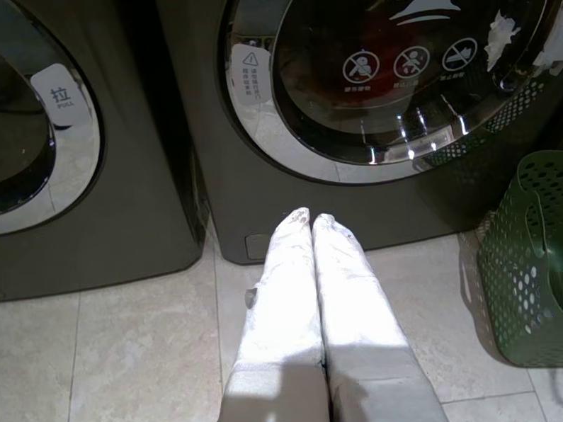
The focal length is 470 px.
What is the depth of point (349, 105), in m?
0.737
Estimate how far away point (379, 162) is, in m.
0.837
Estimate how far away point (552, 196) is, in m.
0.998
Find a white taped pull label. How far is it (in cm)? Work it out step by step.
Location: (251, 73)
Edge pixels: (249, 46), (251, 105)
Span in the image = √((251 - 249)² + (105 - 46)²) = 59 px
Actual span ≈ 8.7 cm
Depth = focal length · actual span / span in the image = 470 · 8.7 / 59 = 69.3 cm
